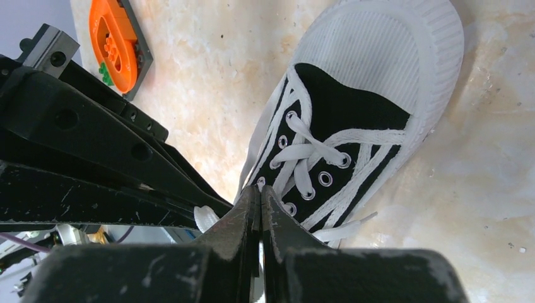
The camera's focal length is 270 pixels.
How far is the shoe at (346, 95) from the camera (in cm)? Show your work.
Physical span ≈ 8.6 cm
Edges: (291, 60), (421, 143)
Apparent span = √((421 − 291)² + (143 − 60)²) = 154 px
Distance from the camera = focal length × physical span / apparent span = 270 × 8.6 / 154 = 15.1 cm
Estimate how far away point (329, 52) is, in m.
0.143
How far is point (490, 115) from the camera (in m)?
0.136
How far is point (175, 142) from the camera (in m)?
0.391
